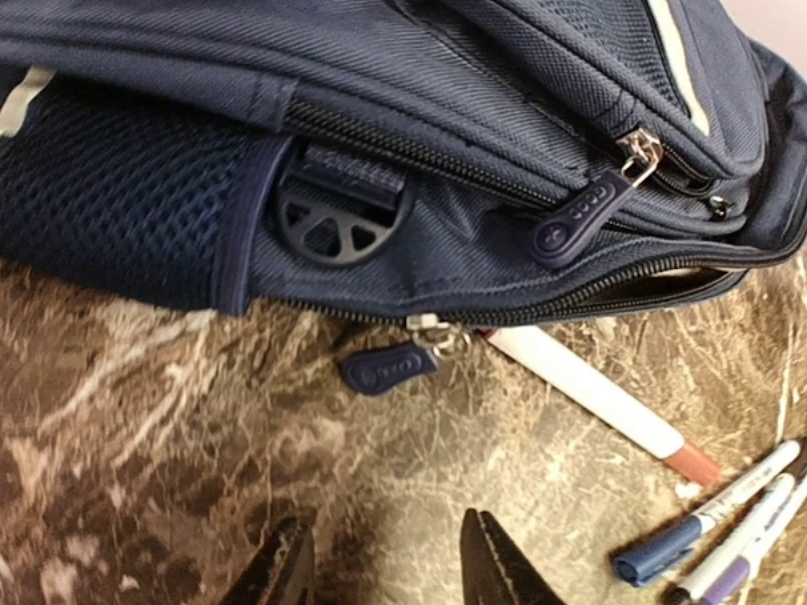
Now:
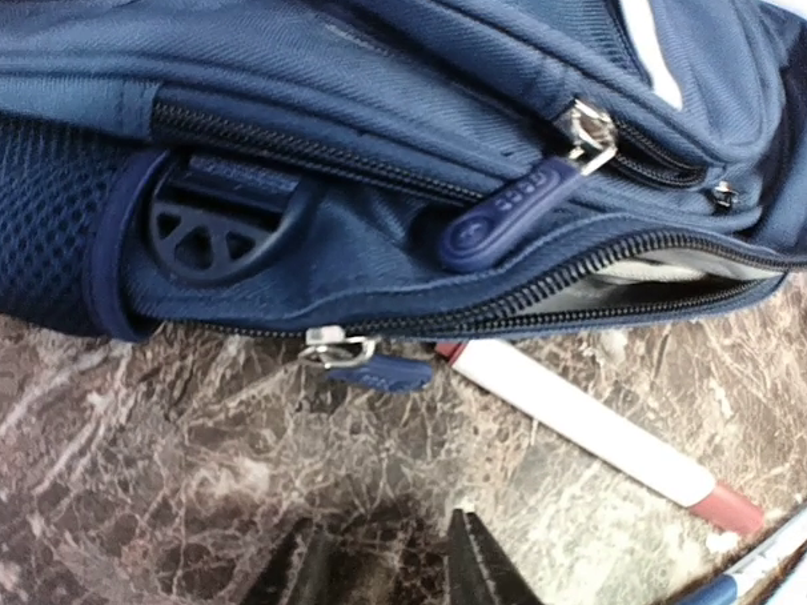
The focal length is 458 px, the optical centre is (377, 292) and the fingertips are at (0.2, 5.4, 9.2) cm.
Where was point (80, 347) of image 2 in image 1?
[155, 321]
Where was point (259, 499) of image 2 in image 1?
[336, 453]
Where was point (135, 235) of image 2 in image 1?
[262, 221]
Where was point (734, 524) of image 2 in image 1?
[697, 475]
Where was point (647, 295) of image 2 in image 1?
[644, 288]
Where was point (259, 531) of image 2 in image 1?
[337, 480]
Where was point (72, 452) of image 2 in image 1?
[153, 422]
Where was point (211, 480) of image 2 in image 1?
[293, 439]
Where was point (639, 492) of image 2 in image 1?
[625, 445]
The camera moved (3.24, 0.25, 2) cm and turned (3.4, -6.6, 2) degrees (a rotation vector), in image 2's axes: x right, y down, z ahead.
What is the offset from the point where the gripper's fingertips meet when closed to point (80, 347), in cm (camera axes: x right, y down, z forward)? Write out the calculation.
In image 1: (155, 321)
Lens distortion: too large to triangulate
Depth by eye ~ 10.8 cm
Right of the camera ~ -8.2 cm
Down from the camera ~ 1.5 cm
From the fingertips = (right, down, depth) - fingertips = (-8.2, 1.5, 10.8) - (0.2, 5.4, 9.2) = (-8.4, -3.9, 1.6) cm
Would the fingertips close on that exact spot? no
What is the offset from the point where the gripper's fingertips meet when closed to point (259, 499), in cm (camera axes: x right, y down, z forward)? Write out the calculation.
In image 1: (336, 453)
Lens distortion: large, but it has little effect on this depth
With the camera's turn undone = (336, 453) rotated by (-3.4, 6.6, -2) degrees = (395, 484)
Parallax in x = 395 - 259 = 136 px
Pixels from centre = 395 - 377 = 18 px
Depth = (focal length * move right - pixels from centre * move ahead) / parallax = (458 * 3.24 - 18 * 2) / 136 = (1483.92 - 36) / 136 = 1447.92 / 136 = 10.6 cm
Right of the camera ~ -3.0 cm
Down from the camera ~ 5.3 cm
From the fingertips = (right, down, depth) - fingertips = (-3.0, 5.3, 10.6) - (0.2, 5.4, 9.2) = (-3.2, -0.1, 1.4) cm
Would the fingertips close on that exact spot? maybe
